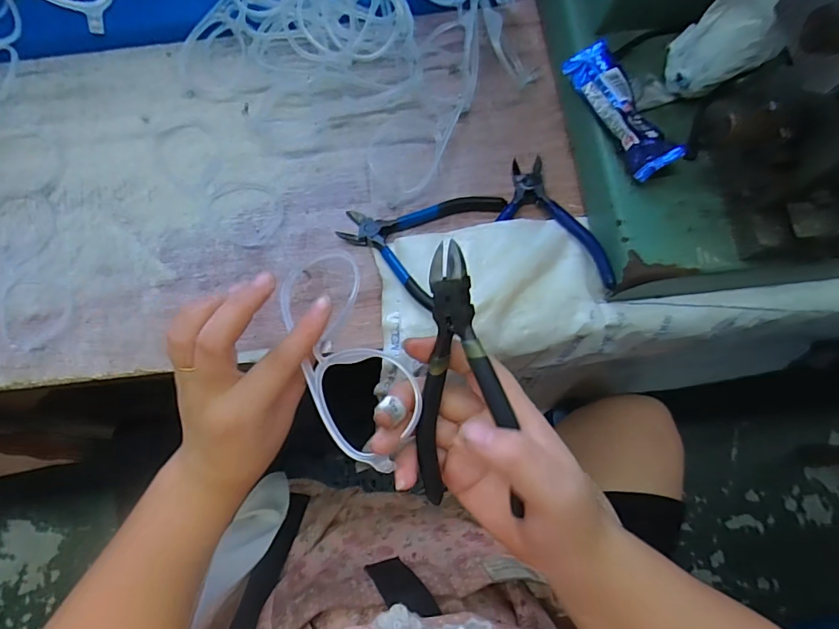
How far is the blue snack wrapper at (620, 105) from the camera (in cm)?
33.0
